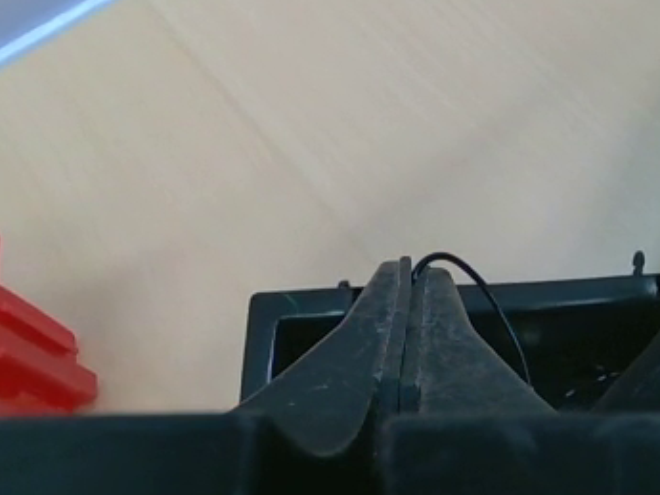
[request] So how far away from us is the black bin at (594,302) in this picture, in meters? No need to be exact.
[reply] It's about 0.21 m away.
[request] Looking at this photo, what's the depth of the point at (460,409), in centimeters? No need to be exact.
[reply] It's 8 cm away.
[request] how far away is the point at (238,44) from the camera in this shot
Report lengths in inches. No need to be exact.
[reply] Looks like 15 in.
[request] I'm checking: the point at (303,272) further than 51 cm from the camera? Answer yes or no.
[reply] No.
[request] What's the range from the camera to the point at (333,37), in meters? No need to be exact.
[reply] 0.36 m or so.
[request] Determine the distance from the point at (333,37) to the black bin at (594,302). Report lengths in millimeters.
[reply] I'd say 209 mm.
